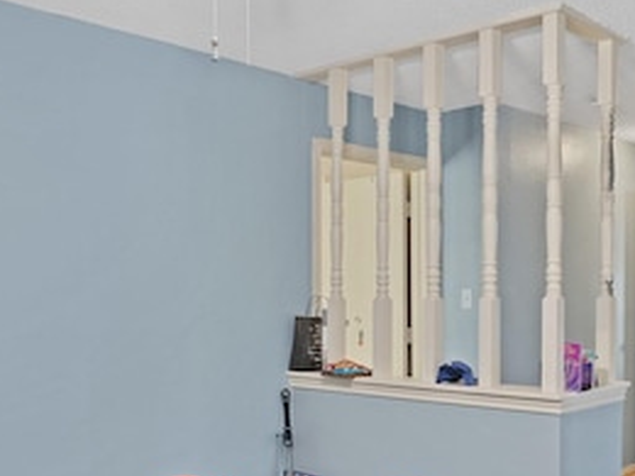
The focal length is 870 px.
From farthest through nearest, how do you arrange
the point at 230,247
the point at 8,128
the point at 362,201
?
1. the point at 362,201
2. the point at 230,247
3. the point at 8,128

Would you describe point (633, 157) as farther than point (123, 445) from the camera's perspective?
Yes

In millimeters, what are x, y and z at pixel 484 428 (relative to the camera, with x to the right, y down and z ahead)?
(646, 735, 3266)

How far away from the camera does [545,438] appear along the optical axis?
10.1 ft

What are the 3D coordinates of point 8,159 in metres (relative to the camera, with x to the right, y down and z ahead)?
(-1.09, -0.27, 3.29)

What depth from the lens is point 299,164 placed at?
422 cm

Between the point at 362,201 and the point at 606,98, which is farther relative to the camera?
the point at 362,201

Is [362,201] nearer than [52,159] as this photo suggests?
No

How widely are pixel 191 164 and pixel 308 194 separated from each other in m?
0.66

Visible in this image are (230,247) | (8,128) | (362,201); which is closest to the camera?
(8,128)

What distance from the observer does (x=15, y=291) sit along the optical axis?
327 centimetres

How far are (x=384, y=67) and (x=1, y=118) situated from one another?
1554 mm

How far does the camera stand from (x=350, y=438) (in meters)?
3.79

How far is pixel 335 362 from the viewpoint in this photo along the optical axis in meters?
4.00

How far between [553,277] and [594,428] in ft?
2.05

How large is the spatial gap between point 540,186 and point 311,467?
227cm

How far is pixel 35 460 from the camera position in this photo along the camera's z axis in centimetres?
328

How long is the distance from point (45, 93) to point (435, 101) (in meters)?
1.49

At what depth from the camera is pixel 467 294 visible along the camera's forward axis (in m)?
4.85

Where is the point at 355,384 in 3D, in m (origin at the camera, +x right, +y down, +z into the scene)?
(0.17, 0.65, 3.79)

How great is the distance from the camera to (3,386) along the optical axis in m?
3.21

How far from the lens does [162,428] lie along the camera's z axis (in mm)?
3644

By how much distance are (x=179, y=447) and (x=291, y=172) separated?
1.37 metres
